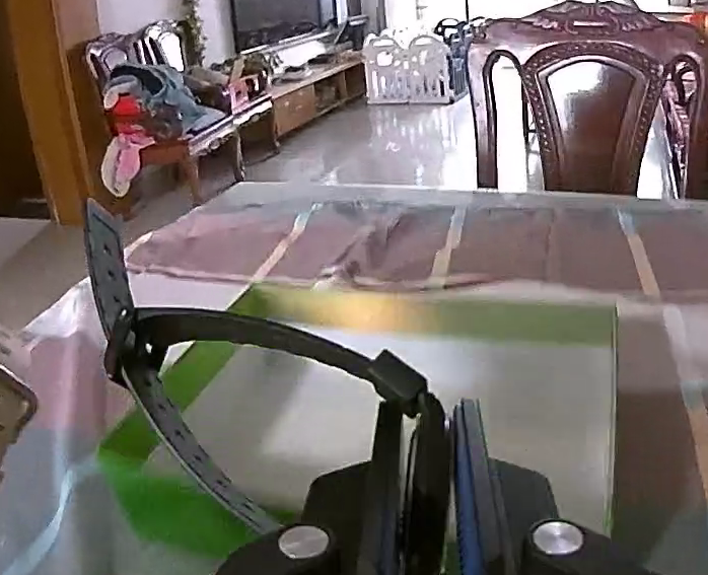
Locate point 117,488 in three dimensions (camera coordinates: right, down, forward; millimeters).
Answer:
(-137, 114, 327)

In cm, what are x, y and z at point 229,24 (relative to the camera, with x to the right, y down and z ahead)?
(-92.6, -185.0, 412.9)

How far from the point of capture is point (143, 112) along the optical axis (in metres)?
2.978

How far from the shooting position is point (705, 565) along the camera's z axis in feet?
0.893

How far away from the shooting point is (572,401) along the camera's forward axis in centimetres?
37.4

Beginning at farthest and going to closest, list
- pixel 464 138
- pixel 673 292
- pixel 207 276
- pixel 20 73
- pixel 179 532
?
pixel 464 138, pixel 20 73, pixel 207 276, pixel 673 292, pixel 179 532

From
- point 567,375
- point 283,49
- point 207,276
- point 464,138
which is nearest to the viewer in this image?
point 567,375

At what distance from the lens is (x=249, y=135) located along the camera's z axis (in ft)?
12.891

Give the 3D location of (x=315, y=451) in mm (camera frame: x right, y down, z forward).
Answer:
(-24, 97, 363)

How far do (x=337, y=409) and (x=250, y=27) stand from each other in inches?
175.91

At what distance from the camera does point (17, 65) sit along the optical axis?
2935 millimetres

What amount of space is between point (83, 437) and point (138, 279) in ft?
0.915

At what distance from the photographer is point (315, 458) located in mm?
357

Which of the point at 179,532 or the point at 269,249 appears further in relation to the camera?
the point at 269,249

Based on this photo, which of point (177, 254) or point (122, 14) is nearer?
point (177, 254)

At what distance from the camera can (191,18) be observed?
148.09 inches

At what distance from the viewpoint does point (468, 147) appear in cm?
369.0

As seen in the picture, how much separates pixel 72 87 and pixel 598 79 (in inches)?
113.48

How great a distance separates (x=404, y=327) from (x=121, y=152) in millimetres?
2987

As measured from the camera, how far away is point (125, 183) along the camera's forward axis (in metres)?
3.145

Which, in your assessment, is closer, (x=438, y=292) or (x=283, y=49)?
(x=438, y=292)

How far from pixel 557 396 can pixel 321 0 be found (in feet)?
17.879

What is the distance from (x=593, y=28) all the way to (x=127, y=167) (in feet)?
8.842
